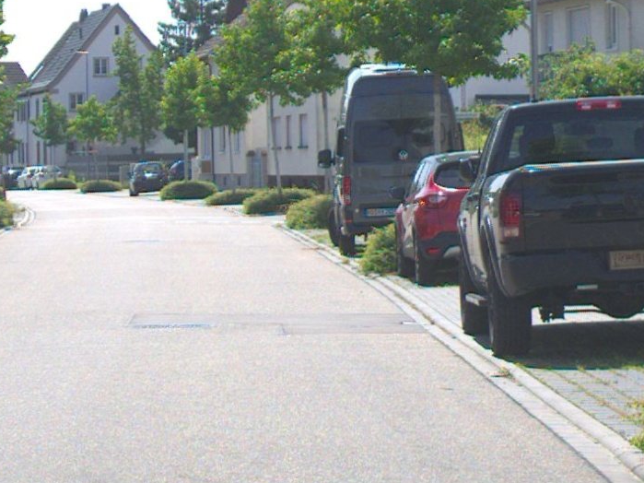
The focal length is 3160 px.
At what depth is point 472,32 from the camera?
42.7 meters

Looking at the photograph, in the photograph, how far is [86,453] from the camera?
15938mm

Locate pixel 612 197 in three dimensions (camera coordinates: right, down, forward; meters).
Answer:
(2.10, -0.32, 22.95)

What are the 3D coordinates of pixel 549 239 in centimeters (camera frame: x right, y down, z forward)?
(166, -2, 2300)

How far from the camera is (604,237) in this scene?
23.0 meters

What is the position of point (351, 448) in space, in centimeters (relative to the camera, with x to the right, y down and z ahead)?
(15, 107, 1640)

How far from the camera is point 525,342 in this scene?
2375 centimetres

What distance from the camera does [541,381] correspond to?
71.5 ft

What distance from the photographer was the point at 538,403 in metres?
19.7

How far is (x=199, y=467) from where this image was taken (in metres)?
15.2

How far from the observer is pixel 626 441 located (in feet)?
54.2

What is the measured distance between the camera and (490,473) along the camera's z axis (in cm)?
1505
